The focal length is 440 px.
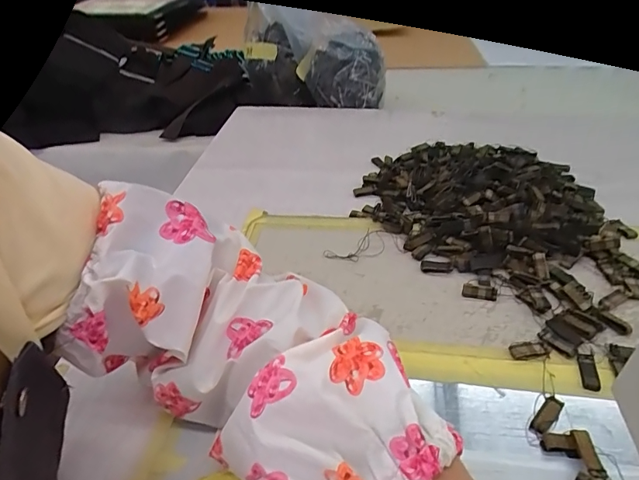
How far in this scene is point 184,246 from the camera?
0.25 metres

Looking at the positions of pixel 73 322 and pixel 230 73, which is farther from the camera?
pixel 230 73

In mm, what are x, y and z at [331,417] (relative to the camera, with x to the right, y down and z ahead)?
(5, 79, 195)

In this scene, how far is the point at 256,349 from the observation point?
0.764ft

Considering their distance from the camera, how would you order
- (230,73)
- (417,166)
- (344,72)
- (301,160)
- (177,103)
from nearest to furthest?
(417,166) < (301,160) < (344,72) < (177,103) < (230,73)

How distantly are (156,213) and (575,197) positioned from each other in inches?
16.92

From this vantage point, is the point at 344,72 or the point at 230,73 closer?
the point at 344,72

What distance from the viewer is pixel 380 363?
211mm

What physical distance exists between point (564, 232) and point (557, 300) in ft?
0.26

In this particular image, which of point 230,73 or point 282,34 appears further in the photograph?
point 230,73

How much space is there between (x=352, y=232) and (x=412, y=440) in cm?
24.7

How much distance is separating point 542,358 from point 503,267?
0.296 ft

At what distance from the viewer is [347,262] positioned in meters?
0.39

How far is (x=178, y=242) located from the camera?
0.808 feet

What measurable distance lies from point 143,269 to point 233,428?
0.09m

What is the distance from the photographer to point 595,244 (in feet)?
1.25

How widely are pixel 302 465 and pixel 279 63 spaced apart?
0.65m

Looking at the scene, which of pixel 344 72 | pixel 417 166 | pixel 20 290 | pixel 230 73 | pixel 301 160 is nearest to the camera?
pixel 20 290

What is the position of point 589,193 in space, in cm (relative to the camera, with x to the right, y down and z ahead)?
(30.1, -5.2, 48.5)

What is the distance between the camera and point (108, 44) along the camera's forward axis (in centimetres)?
90.9

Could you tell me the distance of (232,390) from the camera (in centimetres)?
24.1

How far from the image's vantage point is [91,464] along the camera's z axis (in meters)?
0.26

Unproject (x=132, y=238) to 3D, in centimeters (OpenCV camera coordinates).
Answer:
(-9.9, -0.1, 23.1)
